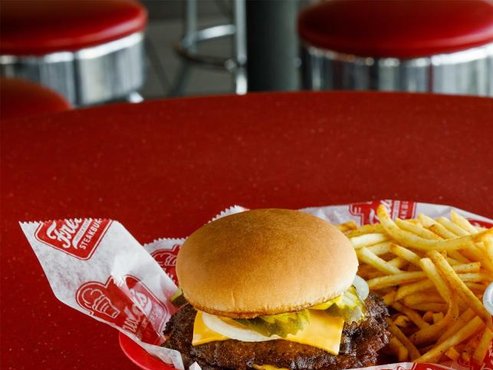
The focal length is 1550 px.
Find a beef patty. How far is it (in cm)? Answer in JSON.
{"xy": [281, 351], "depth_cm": 88.2}
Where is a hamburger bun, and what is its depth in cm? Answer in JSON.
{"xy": [265, 264], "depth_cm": 85.4}
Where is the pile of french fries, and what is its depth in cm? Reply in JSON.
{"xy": [435, 281], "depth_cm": 93.4}
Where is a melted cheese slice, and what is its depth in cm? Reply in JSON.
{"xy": [308, 335], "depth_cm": 87.7}
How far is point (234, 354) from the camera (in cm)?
88.0
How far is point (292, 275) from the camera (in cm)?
85.4
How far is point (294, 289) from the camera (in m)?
0.85
